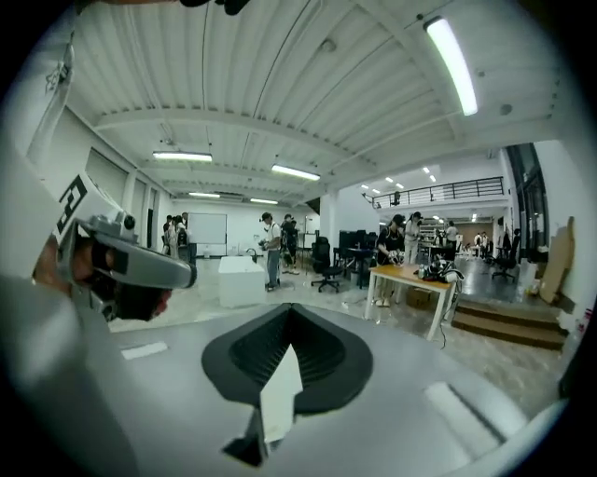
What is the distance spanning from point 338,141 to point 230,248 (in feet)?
17.07

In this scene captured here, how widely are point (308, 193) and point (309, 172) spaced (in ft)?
7.20

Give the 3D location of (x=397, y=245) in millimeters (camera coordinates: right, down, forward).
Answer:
(1767, 177, 2126)

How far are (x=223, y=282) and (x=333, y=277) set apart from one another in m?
2.93

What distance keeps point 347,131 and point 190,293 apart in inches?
167.01

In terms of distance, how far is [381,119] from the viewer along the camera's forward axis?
1623 millimetres

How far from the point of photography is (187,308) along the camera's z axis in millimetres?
1809

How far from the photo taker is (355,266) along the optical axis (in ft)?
11.17

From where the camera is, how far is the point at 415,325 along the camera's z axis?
144.1 centimetres

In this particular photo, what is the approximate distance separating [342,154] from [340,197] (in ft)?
7.68

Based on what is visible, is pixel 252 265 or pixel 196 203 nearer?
pixel 252 265

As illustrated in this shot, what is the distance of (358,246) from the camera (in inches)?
146.92

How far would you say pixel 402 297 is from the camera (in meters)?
2.34

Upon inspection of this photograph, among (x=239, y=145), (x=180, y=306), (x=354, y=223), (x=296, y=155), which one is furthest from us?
(x=354, y=223)

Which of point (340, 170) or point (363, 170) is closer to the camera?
point (363, 170)

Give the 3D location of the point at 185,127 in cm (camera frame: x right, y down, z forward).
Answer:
(-195.5, -191.8, 172.7)

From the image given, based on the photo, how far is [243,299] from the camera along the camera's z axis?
219.4cm

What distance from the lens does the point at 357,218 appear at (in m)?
5.40

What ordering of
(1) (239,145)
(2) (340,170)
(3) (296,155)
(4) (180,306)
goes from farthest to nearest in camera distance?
(2) (340,170) > (3) (296,155) > (1) (239,145) > (4) (180,306)

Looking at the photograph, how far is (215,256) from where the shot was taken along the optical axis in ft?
19.02

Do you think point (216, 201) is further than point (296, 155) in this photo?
Yes

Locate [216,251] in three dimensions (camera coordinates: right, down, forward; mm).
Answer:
(-3523, 707, 5802)

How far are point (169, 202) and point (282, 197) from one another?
490.5cm
